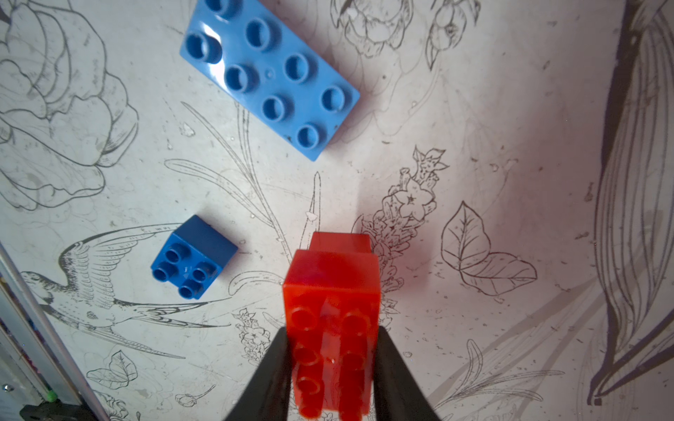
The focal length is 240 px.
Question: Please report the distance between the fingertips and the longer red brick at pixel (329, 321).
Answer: Roughly 0.022 m.

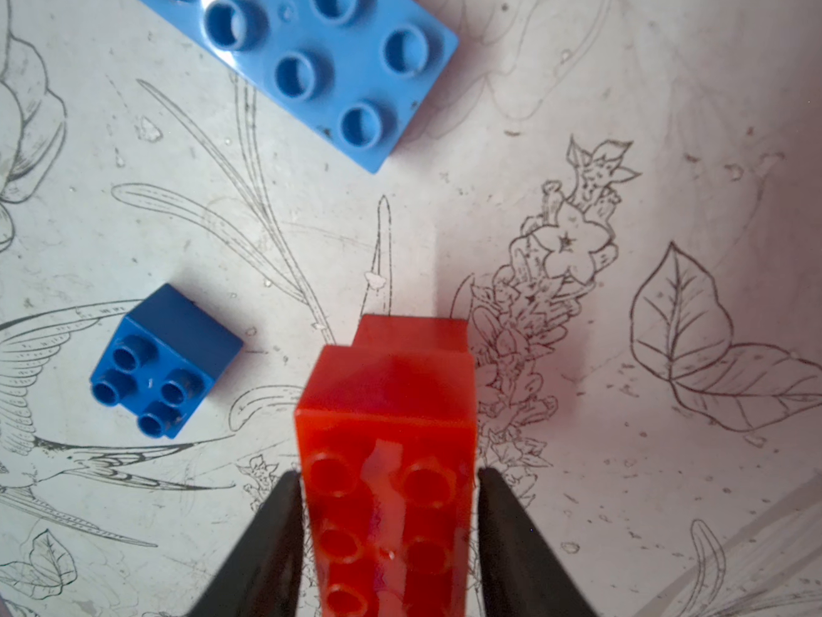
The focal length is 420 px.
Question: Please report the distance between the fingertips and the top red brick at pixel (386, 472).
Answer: Roughly 0.023 m.

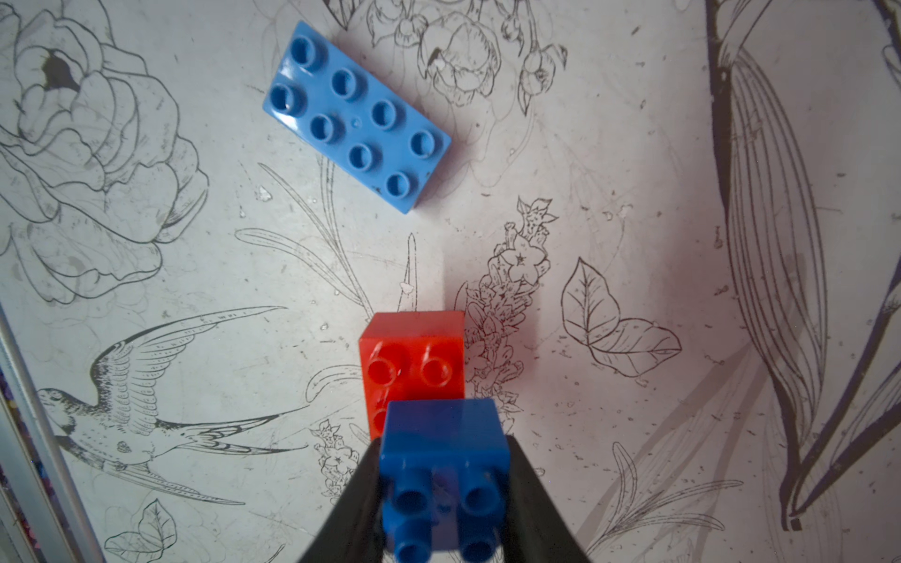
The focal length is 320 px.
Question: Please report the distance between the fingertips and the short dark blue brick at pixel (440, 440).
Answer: Roughly 0.019 m.

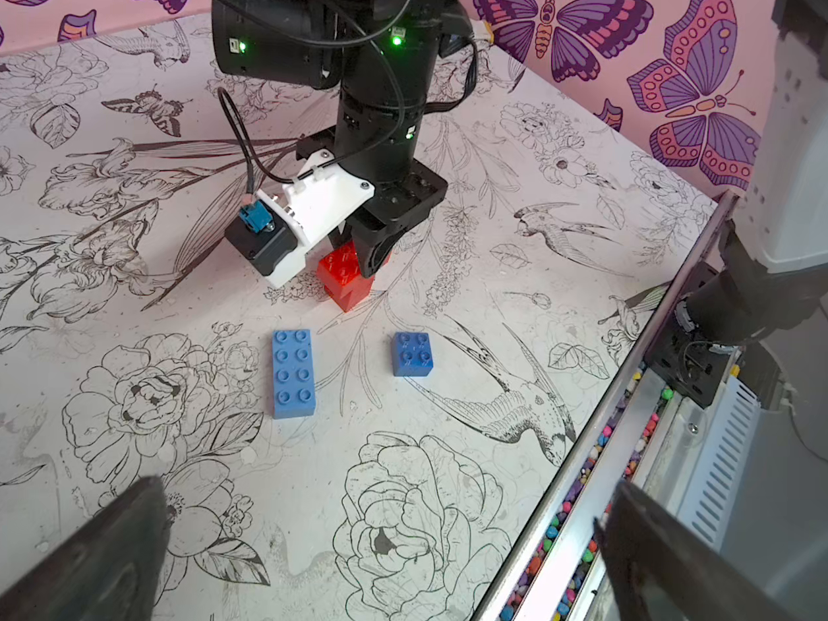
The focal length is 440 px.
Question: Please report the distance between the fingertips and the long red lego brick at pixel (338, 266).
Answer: Roughly 0.289 m.

